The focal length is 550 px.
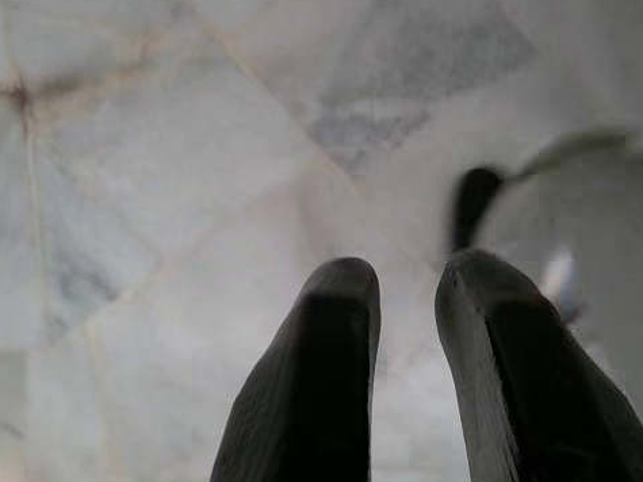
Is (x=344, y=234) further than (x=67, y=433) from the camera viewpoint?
No

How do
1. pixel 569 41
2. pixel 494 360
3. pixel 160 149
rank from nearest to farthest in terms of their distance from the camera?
pixel 494 360 < pixel 569 41 < pixel 160 149

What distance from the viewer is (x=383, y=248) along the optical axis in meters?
0.652

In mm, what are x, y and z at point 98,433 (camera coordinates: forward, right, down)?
(741, -285, 248)

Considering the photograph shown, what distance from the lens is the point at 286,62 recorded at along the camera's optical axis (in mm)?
645

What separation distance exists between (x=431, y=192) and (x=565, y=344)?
583 mm

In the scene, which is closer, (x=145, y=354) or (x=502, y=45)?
(x=502, y=45)

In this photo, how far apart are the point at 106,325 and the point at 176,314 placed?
9.4cm

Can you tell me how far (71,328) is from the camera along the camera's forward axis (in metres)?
0.732

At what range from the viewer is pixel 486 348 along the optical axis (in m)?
0.068

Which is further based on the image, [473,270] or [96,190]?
[96,190]

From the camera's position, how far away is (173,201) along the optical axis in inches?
27.06

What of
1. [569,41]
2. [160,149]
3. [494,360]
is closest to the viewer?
[494,360]

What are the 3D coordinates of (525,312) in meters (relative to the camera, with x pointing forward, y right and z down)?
(0.070, 0.027, 0.009)

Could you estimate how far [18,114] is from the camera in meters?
0.711

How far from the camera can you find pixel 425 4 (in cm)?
61.6

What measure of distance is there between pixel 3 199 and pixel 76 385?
0.251 metres

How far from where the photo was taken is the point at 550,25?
59.7 centimetres

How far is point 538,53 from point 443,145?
0.147 m

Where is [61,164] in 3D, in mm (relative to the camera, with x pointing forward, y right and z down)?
(708, -317, -94)

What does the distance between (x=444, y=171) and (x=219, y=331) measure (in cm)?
33.4

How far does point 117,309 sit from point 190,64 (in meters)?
0.314

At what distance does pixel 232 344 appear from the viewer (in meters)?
0.697
